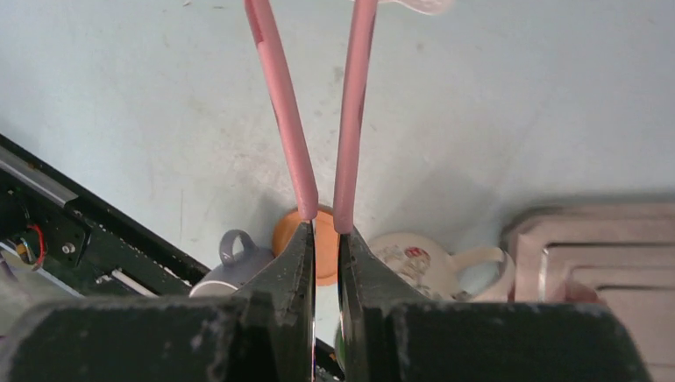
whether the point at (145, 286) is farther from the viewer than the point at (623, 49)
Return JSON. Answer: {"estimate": true}
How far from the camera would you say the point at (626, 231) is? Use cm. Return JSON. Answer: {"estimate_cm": 33}
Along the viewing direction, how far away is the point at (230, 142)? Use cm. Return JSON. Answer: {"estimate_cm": 37}
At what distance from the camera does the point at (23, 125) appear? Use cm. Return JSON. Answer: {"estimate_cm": 42}
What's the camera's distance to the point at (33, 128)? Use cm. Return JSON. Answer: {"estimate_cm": 42}
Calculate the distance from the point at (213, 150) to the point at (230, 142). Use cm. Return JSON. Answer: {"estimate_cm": 2}
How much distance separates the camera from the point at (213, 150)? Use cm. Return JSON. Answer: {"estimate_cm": 38}
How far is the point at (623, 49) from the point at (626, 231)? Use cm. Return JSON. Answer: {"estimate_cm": 15}
